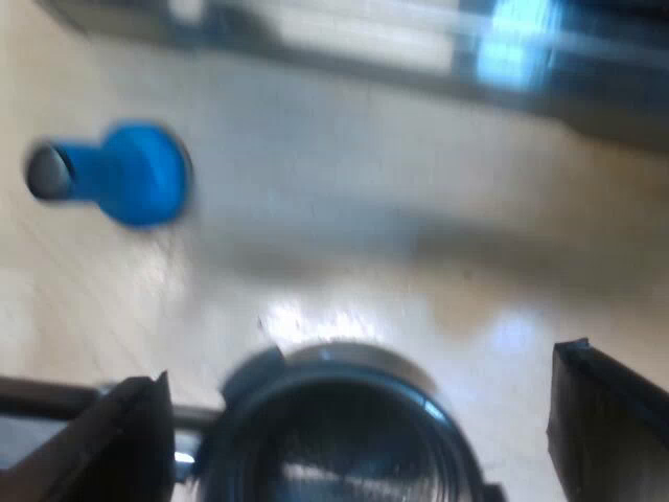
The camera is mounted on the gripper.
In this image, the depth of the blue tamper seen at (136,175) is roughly 29.0 cm.
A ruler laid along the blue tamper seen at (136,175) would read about 7.1 cm.
